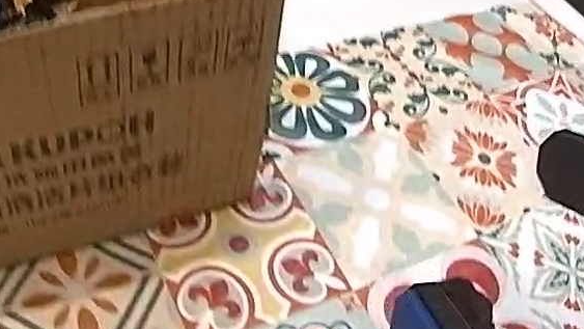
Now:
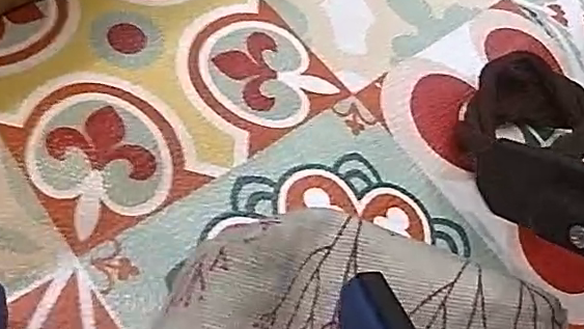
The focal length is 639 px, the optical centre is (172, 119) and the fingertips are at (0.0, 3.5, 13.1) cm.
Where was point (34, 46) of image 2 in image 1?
[190, 240]
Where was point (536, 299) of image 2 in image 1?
out of view
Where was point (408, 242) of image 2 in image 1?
out of view
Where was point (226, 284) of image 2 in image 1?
out of view
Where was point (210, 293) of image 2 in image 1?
out of view
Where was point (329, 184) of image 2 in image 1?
out of view
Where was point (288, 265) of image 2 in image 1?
out of view
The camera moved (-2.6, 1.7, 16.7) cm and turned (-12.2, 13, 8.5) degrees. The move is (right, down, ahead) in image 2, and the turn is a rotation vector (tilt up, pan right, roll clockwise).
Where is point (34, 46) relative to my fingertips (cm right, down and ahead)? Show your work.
Same point in image 1: (190, 240)
Lens distortion: too large to triangulate
Depth ≈ 17.7 cm
Right of the camera = (x - centre x) · depth / focal length = (34 - 172) · 17.7 / 639 = -3.8 cm
Down from the camera = (y - centre y) · depth / focal length = (46 - 119) · 17.7 / 639 = -2.0 cm
From the fingertips = (right, down, depth) - fingertips = (-3.8, -2.0, 17.7) - (0.0, 3.5, 13.1) = (-3.8, -5.5, 4.6) cm
Would closing now pinch that exact spot? no
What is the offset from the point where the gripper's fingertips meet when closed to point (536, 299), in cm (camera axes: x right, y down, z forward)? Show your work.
Same point in image 1: out of view, so can't triangulate
Depth ≈ 11.8 cm
Right of the camera ≈ 7.9 cm
Down from the camera ≈ 3.9 cm
From the fingertips = (right, down, depth) - fingertips = (7.9, 3.9, 11.8) - (0.0, 3.5, 13.1) = (7.9, 0.4, -1.3) cm
Would closing now pinch that exact spot? no
